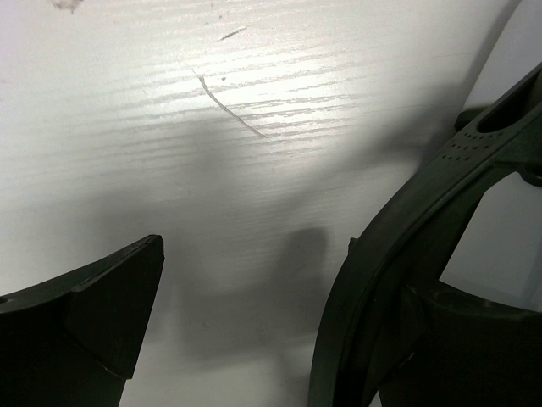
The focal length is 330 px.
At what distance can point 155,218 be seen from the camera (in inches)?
6.32

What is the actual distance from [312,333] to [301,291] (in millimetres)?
29

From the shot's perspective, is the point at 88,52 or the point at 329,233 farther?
the point at 329,233

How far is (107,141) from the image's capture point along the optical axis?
0.491 ft

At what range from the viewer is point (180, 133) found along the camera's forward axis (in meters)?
0.156

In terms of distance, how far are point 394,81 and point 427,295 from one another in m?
0.125

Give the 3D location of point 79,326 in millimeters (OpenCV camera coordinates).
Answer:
(-49, 30, 82)

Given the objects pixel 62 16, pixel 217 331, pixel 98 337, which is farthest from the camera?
pixel 217 331

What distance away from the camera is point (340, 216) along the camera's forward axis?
17.8cm

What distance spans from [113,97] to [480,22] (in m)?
0.188

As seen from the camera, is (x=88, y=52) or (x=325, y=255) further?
(x=325, y=255)

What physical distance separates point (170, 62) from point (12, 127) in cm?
7.9

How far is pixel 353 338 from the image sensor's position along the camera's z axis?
0.090 metres

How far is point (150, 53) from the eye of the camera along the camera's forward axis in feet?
0.484

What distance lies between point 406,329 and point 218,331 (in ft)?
0.393

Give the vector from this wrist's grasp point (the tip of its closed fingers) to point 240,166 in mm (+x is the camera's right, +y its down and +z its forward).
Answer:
(-8, -39, 14)

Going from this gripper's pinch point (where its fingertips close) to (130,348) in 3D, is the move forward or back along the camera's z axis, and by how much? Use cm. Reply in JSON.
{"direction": "back", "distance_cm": 3.6}

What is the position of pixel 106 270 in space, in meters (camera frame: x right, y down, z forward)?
(-0.049, 0.018, 0.097)

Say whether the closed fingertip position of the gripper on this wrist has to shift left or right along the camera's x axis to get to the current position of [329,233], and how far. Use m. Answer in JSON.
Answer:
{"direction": "right", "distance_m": 0.039}

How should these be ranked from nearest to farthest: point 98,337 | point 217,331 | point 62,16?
point 98,337, point 62,16, point 217,331

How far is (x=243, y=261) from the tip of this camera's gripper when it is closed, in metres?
0.027

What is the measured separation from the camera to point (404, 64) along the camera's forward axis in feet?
0.537

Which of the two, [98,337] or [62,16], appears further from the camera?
[62,16]

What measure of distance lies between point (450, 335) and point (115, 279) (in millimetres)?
92

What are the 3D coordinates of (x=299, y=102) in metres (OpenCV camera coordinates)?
(0.015, -0.053, 0.160)

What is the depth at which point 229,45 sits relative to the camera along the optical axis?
15.2 cm

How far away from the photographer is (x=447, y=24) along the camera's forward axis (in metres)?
0.162
